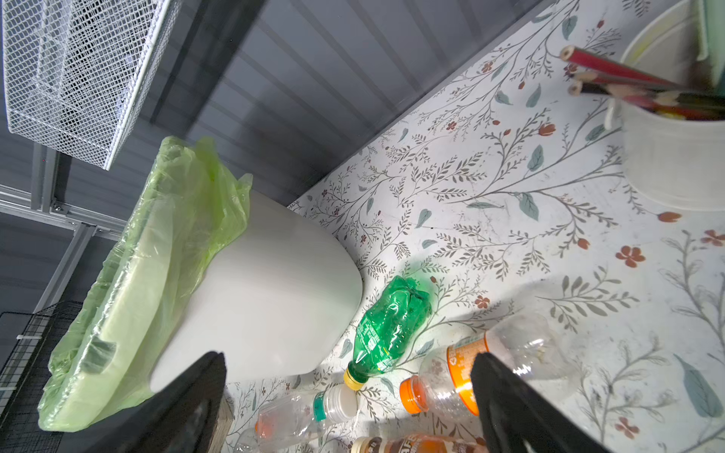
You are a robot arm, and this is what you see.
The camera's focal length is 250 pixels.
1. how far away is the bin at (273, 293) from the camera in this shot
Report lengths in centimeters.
28.7 cm or so.
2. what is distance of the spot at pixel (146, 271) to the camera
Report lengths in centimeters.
Estimated at 18.8 cm.
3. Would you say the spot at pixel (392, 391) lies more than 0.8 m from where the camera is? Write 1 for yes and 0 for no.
0
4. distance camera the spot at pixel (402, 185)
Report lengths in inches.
Roughly 16.8 in.
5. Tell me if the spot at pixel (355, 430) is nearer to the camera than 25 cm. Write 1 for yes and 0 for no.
0
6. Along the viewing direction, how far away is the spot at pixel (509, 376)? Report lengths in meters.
0.077 m.
